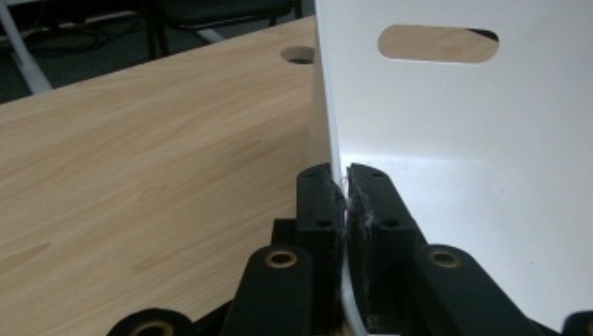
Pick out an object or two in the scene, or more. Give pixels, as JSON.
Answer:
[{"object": "thin white wall", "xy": [345, 193]}]

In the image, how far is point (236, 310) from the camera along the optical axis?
6.0 cm

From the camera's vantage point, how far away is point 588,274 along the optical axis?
0.231 m

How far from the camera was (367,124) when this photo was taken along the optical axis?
29.6 cm

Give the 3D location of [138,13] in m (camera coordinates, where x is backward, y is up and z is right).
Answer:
(-2.070, 0.805, -0.824)

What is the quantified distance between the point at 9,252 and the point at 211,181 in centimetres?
13.7

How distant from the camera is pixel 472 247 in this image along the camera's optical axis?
25.4 cm

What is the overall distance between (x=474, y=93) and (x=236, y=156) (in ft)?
0.627

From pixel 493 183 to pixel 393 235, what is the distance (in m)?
0.256

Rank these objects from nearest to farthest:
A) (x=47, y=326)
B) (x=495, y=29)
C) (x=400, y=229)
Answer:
(x=400, y=229) → (x=47, y=326) → (x=495, y=29)

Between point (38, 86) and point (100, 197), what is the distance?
1.487m

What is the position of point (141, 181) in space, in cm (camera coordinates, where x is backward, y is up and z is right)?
(-30.0, -1.1, -11.9)

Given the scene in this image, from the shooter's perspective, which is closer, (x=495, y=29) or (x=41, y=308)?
(x=41, y=308)

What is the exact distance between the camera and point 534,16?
25.5 centimetres

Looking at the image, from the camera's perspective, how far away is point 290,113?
378mm

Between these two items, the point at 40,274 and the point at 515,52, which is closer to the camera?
the point at 40,274

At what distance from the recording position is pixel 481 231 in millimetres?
264

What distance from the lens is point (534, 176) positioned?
0.917 ft
